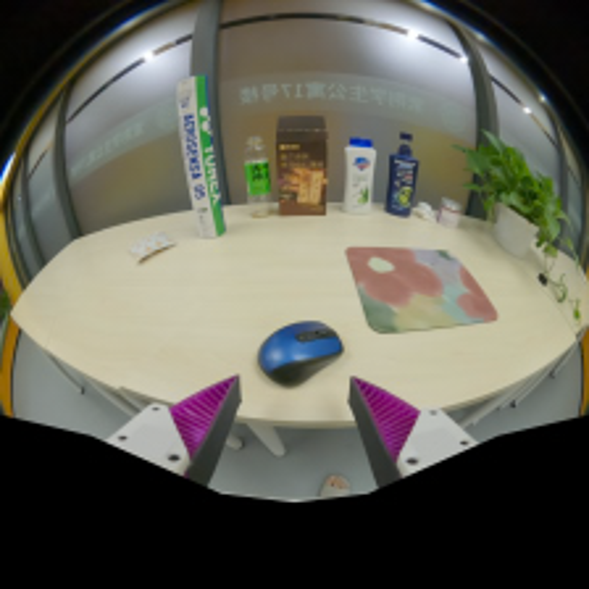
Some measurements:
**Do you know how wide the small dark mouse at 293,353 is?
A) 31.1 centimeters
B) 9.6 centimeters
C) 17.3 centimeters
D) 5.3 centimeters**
D

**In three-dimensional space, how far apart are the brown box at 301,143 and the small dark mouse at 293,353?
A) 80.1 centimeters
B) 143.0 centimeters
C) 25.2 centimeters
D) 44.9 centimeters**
D

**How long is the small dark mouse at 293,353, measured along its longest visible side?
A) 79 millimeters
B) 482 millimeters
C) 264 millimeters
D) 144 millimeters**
A

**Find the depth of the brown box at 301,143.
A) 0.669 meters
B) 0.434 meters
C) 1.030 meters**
B

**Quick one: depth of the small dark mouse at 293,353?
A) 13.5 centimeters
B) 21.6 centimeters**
B

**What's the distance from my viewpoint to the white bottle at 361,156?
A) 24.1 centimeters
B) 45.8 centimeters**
B

